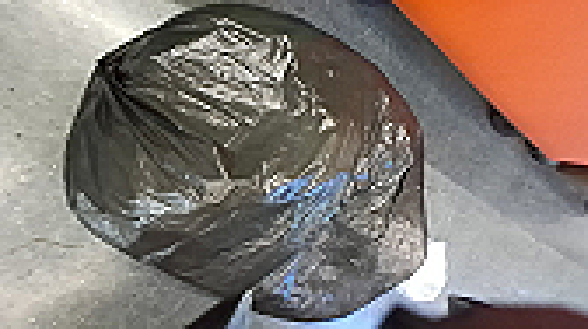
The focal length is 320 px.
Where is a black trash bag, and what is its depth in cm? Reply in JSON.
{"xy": [243, 169], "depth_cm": 22.5}
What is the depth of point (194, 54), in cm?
23.2
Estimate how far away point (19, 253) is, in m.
0.334
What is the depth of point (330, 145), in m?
0.261
